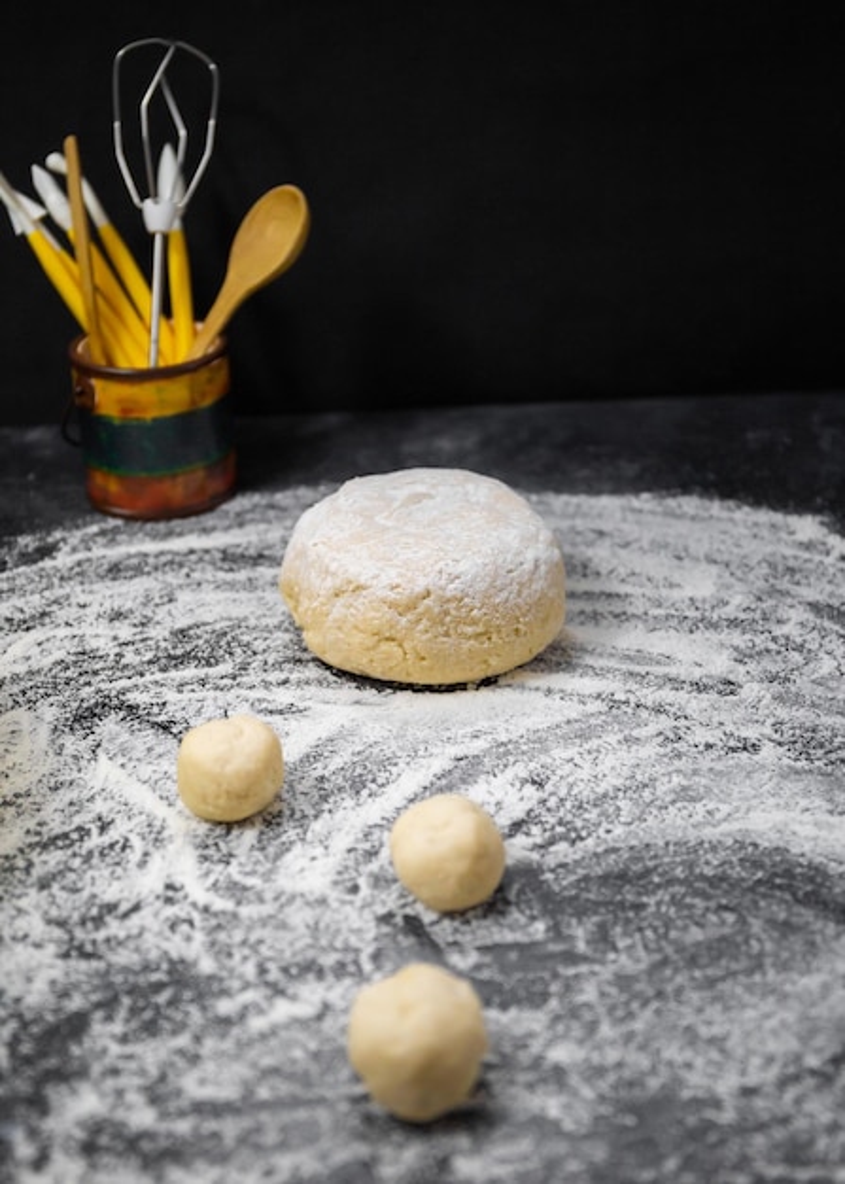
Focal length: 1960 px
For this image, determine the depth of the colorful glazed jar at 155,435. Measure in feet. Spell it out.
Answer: four feet
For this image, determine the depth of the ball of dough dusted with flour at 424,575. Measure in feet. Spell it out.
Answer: four feet
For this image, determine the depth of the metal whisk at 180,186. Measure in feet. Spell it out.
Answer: four feet
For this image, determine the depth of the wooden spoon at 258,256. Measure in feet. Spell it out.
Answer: four feet
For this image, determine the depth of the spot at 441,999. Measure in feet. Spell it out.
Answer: three feet
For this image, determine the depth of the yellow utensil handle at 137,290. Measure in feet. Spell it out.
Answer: four feet
